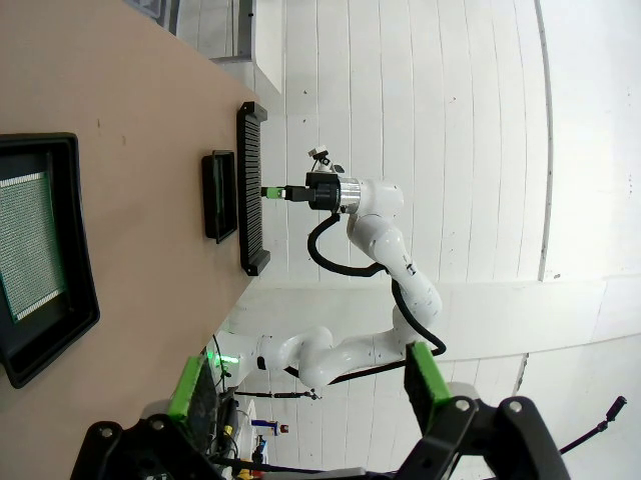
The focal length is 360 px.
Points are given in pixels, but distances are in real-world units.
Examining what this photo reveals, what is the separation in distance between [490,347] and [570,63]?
2013mm

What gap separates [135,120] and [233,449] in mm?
1023

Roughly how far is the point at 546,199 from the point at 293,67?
1.751 meters

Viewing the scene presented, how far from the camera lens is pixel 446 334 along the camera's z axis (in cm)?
220.6

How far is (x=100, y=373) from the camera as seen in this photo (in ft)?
1.136

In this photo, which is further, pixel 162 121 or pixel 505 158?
pixel 505 158

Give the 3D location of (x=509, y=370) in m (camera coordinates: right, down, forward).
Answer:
(1.350, 0.895, 2.239)

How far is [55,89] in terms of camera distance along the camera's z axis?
0.258 meters

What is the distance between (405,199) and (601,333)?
1.951 m

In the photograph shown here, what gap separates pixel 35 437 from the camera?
0.722 feet

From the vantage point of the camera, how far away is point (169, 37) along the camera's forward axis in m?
0.477

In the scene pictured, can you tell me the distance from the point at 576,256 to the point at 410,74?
1628mm

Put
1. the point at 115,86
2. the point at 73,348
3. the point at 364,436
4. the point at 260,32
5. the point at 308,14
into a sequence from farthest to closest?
the point at 364,436 > the point at 308,14 > the point at 260,32 > the point at 115,86 > the point at 73,348

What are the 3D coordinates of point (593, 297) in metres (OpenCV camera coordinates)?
(1.995, 0.382, 2.095)

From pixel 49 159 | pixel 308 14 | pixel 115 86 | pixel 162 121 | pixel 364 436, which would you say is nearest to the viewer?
pixel 49 159

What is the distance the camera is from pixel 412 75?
1884 mm

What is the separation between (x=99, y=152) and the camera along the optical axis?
1.143 feet

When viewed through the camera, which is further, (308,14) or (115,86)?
(308,14)

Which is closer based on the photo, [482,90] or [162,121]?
[162,121]

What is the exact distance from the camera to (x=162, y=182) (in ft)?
1.697

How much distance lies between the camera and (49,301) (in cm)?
27.2

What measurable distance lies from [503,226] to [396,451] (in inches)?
73.49

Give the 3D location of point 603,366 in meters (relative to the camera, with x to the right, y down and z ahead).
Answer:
(2.351, 1.008, 2.222)
